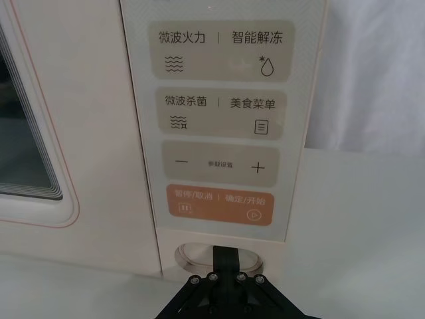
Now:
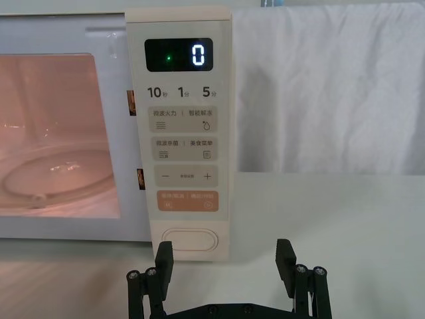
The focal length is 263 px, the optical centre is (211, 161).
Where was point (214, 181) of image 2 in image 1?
[270, 177]
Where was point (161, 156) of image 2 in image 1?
[175, 125]
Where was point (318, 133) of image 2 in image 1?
[399, 101]
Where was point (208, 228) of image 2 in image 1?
[249, 249]
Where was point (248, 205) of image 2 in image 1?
[301, 197]
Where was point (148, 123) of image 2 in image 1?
[149, 60]
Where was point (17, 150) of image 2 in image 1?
hidden
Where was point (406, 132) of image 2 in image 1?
out of view
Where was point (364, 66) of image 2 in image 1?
out of view
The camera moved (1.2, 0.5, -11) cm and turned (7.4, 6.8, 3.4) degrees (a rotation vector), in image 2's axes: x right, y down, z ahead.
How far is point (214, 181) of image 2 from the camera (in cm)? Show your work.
Same point in image 1: (270, 177)
Lens distortion: small
Without the rotation = (270, 177) rotated by (-7.4, -6.8, -3.4) degrees = (240, 208)
Disparity in y = 208 − 181 = 27 px
Pixels from centre = 208 − 161 = 47 px
Depth = (focal length × move down − pixels from centre × move ahead) ÷ disparity = (263 × 0.5 − 47 × (-11)) ÷ 27 = (131.5 − (-517)) ÷ 27 = 648.5 ÷ 27 = 24.0 cm
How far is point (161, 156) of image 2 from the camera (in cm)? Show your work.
Same point in image 1: (175, 125)
Lens distortion: small
Without the rotation = (175, 125) rotated by (-7.4, -6.8, -3.4) degrees = (142, 162)
Disparity in x = 142 − 161 = -19 px
Pixels from centre = 142 − 211 = -69 px
Depth = (focal length × move right − pixels from centre × move ahead) ÷ disparity = (263 × 1.2 − (-69) × (-11)) ÷ (-19) = (315.6 − 759) ÷ (-19) = -443.4 ÷ (-19) = 23.3 cm
